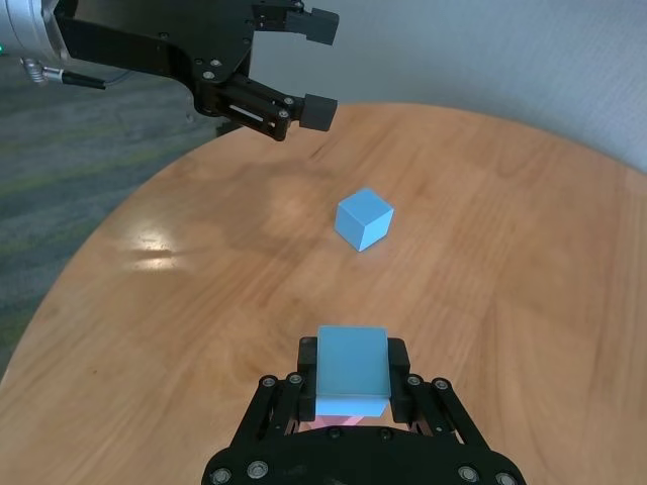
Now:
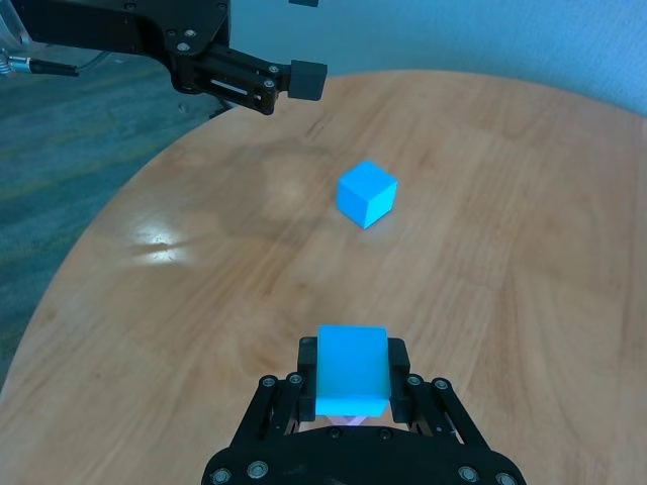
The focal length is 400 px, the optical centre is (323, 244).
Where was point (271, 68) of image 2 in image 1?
[286, 99]
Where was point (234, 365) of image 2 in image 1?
[226, 371]
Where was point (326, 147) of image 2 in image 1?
[328, 170]
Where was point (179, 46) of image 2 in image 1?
[205, 74]
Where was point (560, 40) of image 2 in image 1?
[555, 89]
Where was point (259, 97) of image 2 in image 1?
[273, 124]
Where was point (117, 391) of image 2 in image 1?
[113, 388]
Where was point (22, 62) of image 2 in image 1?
[56, 73]
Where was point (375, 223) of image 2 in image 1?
[370, 247]
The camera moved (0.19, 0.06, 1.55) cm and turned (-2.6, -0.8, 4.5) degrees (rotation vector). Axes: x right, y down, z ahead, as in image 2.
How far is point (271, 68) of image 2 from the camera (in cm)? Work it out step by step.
In image 1: (286, 99)
Lens distortion: small
Corrected for the turn = (286, 99) rotated by (2.6, 0.8, -4.5) degrees = (279, 82)
Shift in y = 82 - 68 = 14 px
Pixels from centre = 82 - 244 = -162 px
Depth = (focal length * move down - pixels from centre * move ahead) / shift = (400 * 0.06 - (-162) * 1.55) / 14 = (24 - (-251.1)) / 14 = 275.1 / 14 = 19.7 cm
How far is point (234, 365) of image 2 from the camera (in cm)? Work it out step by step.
In image 1: (226, 371)
Lens distortion: small
Corrected for the turn = (226, 371) rotated by (2.6, 0.8, -4.5) degrees = (243, 358)
Shift in x = 243 - 234 = 9 px, too small to triangulate
Depth by eye: about 23.1 cm
